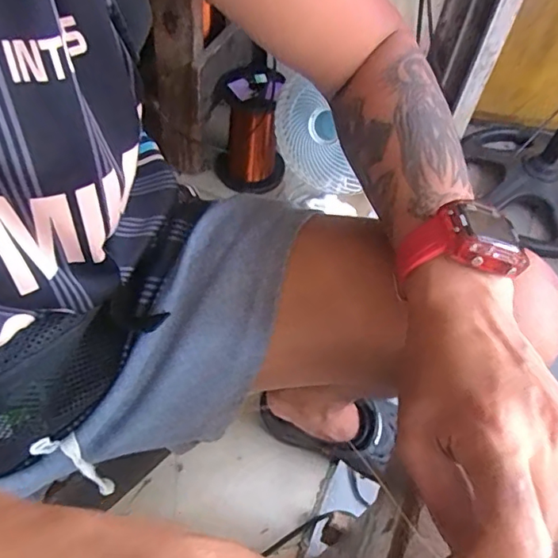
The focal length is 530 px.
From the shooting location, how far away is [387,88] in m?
0.350

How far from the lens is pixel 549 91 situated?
1.382 meters

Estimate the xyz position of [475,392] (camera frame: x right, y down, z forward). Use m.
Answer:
(0.079, 0.046, 0.213)

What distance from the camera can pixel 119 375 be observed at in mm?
388

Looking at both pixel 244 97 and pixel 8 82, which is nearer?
pixel 8 82

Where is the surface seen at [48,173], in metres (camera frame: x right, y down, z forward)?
(-0.115, -0.052, 0.264)

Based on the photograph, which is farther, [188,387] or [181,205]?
[181,205]

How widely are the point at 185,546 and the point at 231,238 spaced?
0.829 feet

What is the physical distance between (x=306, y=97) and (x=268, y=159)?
288 mm

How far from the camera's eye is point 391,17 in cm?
36.7

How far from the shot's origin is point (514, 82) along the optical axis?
146.4 cm

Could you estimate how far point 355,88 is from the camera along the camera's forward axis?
1.197ft

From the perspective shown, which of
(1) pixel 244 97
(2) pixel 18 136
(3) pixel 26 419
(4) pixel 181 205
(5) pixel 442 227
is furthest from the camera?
(1) pixel 244 97

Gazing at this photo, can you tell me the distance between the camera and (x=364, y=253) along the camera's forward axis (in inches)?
14.05

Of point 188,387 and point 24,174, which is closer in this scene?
point 24,174

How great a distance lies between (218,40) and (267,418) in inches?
25.09

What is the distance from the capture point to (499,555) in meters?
0.181

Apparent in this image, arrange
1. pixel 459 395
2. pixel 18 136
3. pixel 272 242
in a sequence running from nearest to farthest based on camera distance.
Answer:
pixel 459 395
pixel 18 136
pixel 272 242

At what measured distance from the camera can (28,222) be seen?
0.941 feet

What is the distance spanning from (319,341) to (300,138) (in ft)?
1.699

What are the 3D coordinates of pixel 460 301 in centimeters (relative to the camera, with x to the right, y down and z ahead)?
(9.2, 1.1, 26.7)

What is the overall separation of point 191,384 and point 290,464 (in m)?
0.400

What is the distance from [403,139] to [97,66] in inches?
7.32
